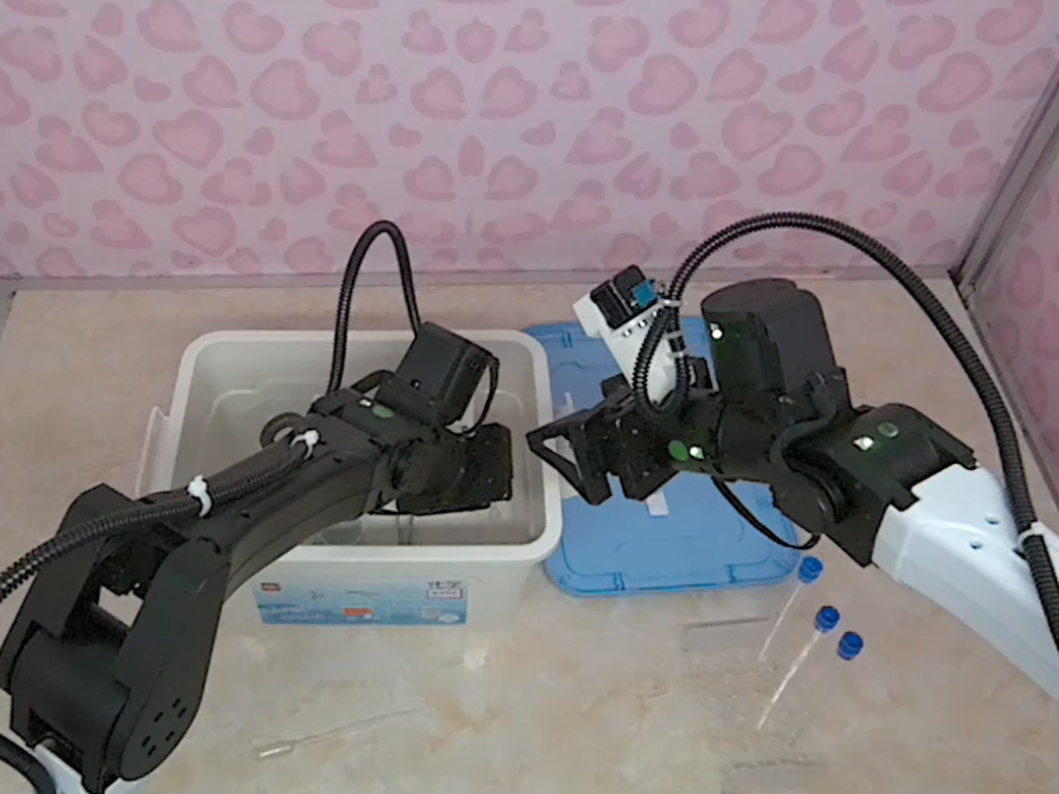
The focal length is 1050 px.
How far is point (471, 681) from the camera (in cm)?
92.1
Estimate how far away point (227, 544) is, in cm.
55.1
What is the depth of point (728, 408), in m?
0.661
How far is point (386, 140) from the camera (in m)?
1.126
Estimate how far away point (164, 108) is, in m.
1.087
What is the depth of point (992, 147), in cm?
113.5
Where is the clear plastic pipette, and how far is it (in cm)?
(273, 749), 88.0 cm
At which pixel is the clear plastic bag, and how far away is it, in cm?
(749, 763), 84.3 cm
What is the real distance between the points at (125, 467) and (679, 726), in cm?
58.8
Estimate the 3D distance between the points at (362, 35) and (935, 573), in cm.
73.0
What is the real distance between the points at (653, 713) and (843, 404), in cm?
40.1
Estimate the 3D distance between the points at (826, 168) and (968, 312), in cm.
27.2
